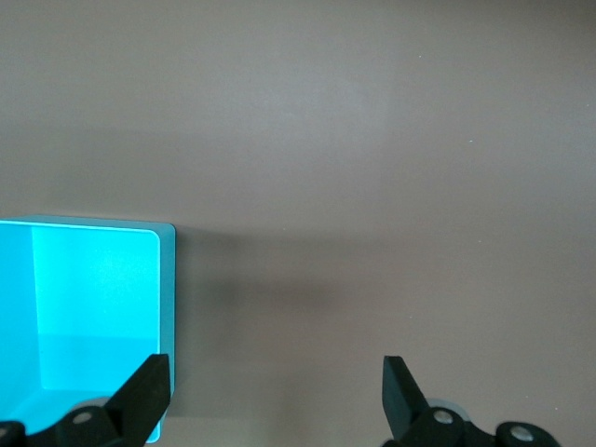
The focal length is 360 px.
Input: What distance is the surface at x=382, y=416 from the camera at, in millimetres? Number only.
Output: 652
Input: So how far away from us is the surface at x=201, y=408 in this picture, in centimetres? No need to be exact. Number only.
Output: 63
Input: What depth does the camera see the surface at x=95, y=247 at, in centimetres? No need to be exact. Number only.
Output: 57
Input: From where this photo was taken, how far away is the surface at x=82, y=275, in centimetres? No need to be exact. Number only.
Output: 57
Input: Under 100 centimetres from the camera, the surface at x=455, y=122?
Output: yes
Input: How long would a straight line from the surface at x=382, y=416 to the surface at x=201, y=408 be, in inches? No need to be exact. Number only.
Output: 13
